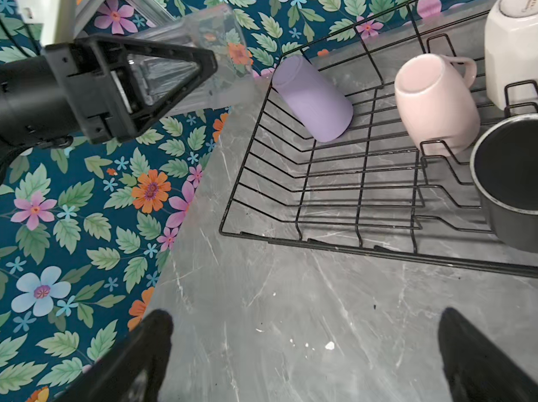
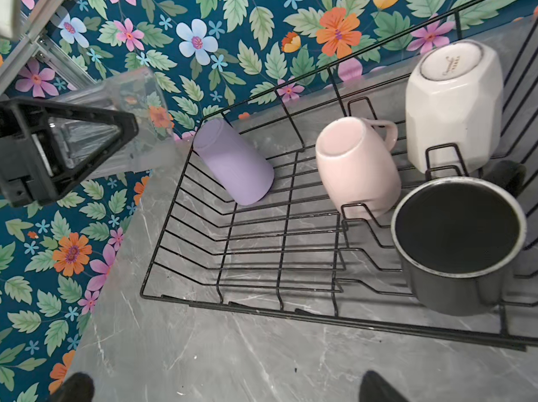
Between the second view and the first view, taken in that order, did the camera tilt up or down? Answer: down
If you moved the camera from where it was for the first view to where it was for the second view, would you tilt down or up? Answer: up
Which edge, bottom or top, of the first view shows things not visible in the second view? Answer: bottom
